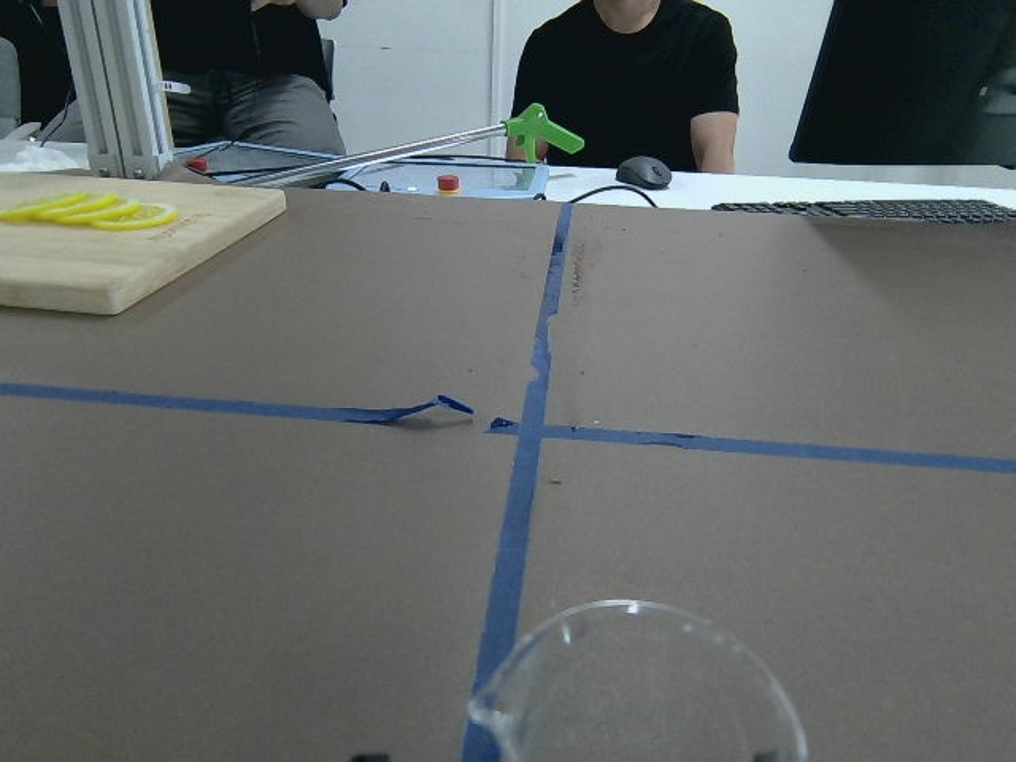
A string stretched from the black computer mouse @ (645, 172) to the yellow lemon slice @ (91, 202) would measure 88.4 cm.
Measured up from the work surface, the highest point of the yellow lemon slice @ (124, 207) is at 2.8 cm.
